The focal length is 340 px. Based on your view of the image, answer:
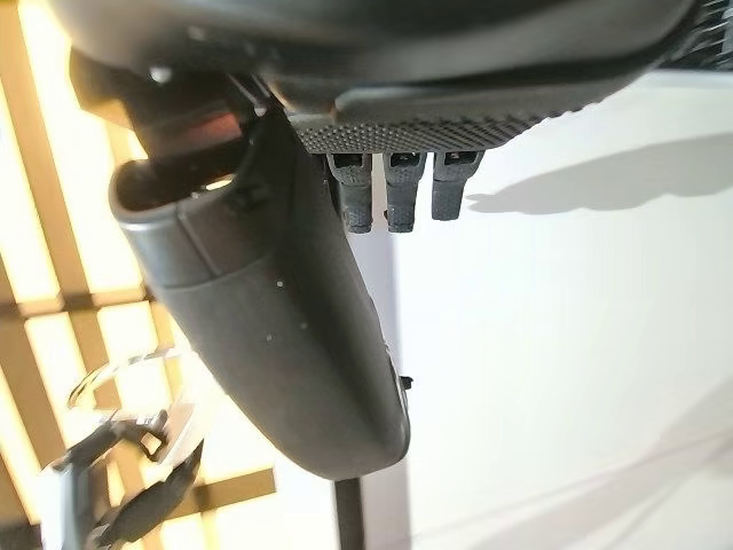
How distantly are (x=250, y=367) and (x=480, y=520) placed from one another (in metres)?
0.410

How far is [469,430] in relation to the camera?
0.332 meters

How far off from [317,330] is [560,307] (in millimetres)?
336

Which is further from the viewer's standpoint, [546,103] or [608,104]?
[608,104]

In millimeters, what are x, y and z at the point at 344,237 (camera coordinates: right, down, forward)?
(-4, -10, 70)

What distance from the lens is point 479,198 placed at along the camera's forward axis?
0.914 feet

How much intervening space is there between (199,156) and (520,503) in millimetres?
463

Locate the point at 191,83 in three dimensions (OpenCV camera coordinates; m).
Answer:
(-0.023, -0.027, 0.047)

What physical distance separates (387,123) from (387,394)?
5.9 cm

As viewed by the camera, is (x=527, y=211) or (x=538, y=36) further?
(x=527, y=211)

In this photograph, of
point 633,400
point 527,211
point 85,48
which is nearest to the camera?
point 85,48

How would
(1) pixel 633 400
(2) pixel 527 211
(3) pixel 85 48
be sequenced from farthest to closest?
(1) pixel 633 400 > (2) pixel 527 211 > (3) pixel 85 48

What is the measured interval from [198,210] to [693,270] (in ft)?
1.686

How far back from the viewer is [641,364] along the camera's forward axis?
396 mm

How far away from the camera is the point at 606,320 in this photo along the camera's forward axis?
35.9cm

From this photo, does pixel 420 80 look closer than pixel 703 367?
Yes

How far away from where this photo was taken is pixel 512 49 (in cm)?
4.9

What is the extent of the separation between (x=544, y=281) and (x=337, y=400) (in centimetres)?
30.4

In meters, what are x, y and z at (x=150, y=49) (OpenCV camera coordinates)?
(-0.027, -0.029, 0.044)

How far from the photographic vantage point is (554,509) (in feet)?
1.327

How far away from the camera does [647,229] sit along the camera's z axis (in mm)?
347

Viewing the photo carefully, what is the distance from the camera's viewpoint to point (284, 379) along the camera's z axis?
6.4 cm

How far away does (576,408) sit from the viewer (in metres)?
0.377
